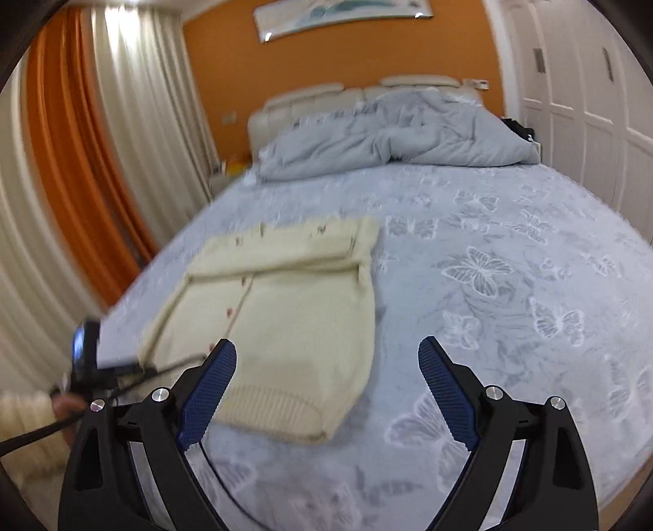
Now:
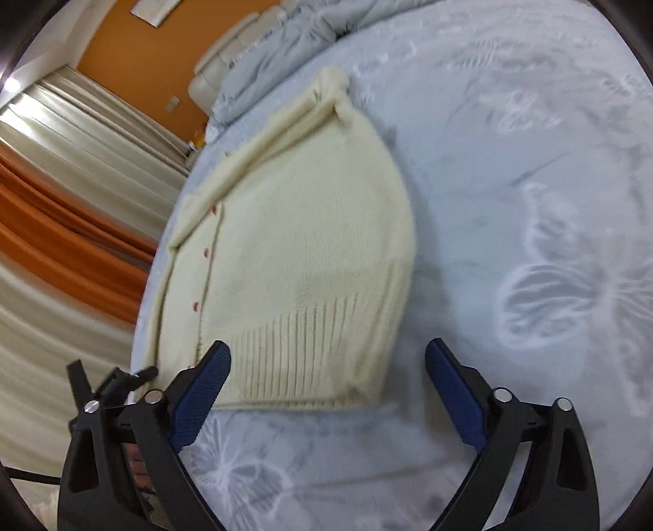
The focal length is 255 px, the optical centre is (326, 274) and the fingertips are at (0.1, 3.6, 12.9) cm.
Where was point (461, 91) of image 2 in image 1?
[438, 299]
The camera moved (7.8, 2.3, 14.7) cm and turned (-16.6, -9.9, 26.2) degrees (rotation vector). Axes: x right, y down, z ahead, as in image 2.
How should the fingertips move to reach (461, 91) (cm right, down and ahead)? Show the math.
Match in image 1: (438, 299)
Lens distortion: too large to triangulate
Estimated depth: about 16.8 cm
Right of the camera: about 12.8 cm
Down from the camera: about -17.4 cm
From the fingertips = (right, down, depth) - fingertips = (12.8, -17.4, 16.8) - (0.1, 3.6, 12.9) = (12.7, -21.0, 3.9) cm
Between the fingers? no
